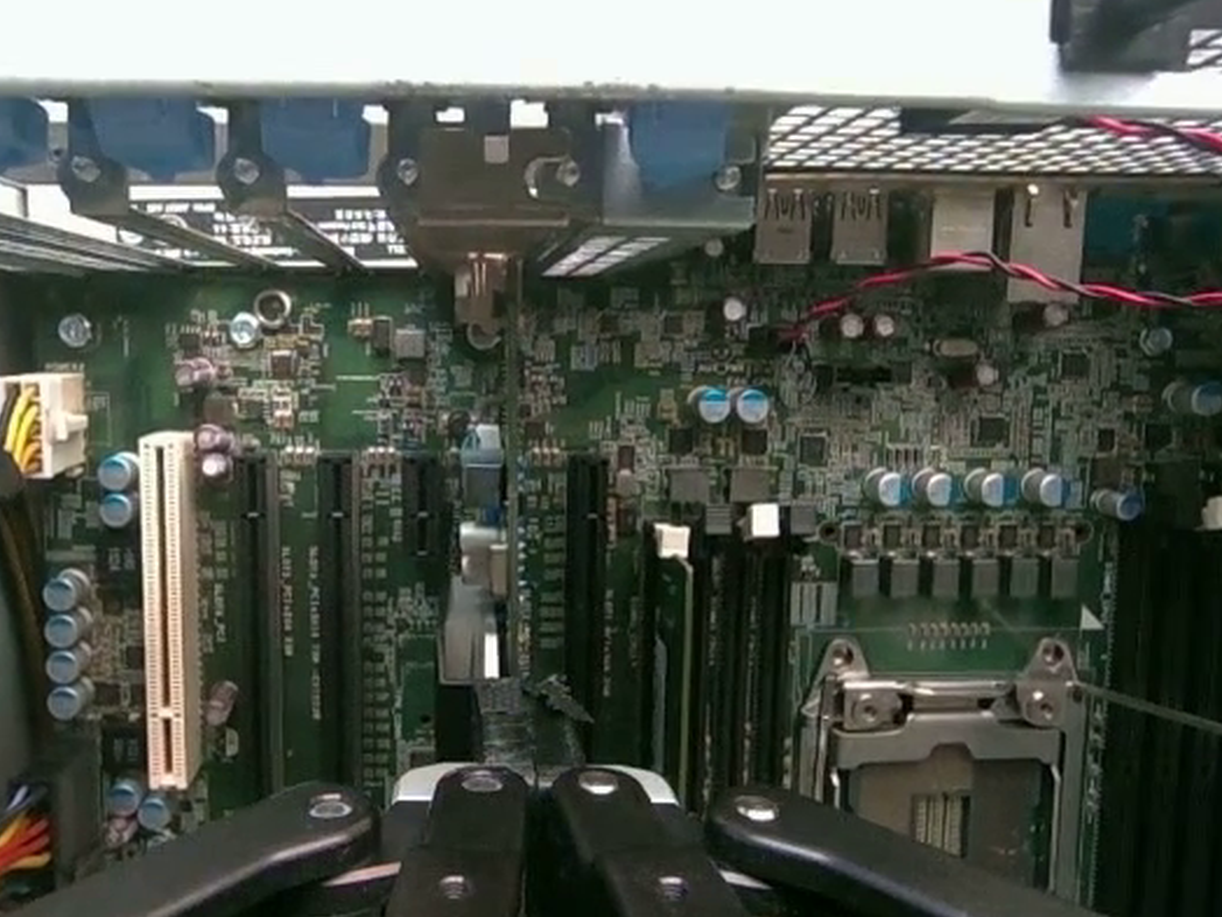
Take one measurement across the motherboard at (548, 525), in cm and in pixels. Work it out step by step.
Actual size ≈ 27.1 cm
Endpoints: (51, 500), (1113, 554)
Apparent size = √((1113 − 51)² + (554 − 500)²) = 1063 px
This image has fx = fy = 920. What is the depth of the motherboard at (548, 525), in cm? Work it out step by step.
Depth = focal length × actual size / apparent size = 920 × 27.1 / 1063 = 23.5 cm
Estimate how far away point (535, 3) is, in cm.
7.5
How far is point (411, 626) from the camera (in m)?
0.23
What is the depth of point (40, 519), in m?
0.23
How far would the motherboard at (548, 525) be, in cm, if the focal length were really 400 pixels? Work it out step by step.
Depth = focal length × actual size / apparent size = 400 × 27.1 / 1063 = 10.2 cm
